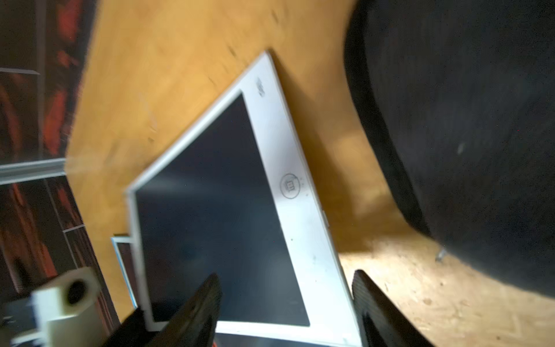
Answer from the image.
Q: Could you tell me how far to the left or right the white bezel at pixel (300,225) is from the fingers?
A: Right: 13 mm
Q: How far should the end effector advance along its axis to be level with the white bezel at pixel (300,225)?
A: 27 mm
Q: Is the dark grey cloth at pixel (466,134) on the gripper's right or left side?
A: Right
